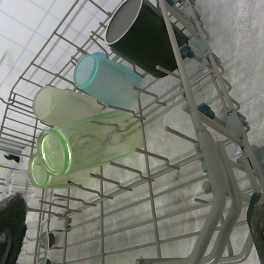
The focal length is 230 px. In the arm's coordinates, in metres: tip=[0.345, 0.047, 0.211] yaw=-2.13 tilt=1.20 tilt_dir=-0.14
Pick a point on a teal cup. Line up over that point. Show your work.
Teal cup: pixel (108, 80)
Going straight down, the gripper lands at: (220, 224)
Gap right in the picture ~ -0.151 m
Gap up in the picture ~ 0.224 m
Picture right, in the arm's axes = (cos(yaw), sin(yaw)) = (cos(-2.13), sin(-2.13)) = (-0.531, -0.848)
Picture up, in the arm's axes = (-sin(yaw), cos(yaw)) = (0.848, -0.531)
Move = gap right * picture right + gap up * picture up = -0.151 * (-0.531, -0.848) + 0.224 * (0.848, -0.531) = (0.270, 0.009) m
New position = tip + move = (0.345, 0.047) + (0.270, 0.009) = (0.615, 0.056) m
Distance to move = sqrt(0.270**2 + 0.009**2) = 0.270 m
Lined up before the move (within 0.02 m)? 0.270 >= 0.02, so no
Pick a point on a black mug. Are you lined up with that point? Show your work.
Black mug: pixel (144, 35)
Going straight down, the gripper lands at: (220, 224)
Gap right in the picture ~ -0.061 m
Gap up in the picture ~ 0.233 m
Picture right, in the arm's axes = (cos(yaw), sin(yaw)) = (cos(-2.13), sin(-2.13)) = (-0.531, -0.848)
Picture up, in the arm's axes = (-sin(yaw), cos(yaw)) = (0.848, -0.531)
Move = gap right * picture right + gap up * picture up = -0.061 * (-0.531, -0.848) + 0.233 * (0.848, -0.531) = (0.230, -0.072) m
New position = tip + move = (0.345, 0.047) + (0.230, -0.072) = (0.575, -0.025) m
Distance to move = sqrt(0.230**2 + (-0.072)**2) = 0.241 m
Lined up (within 0.02 m)? 0.241 >= 0.02, so no
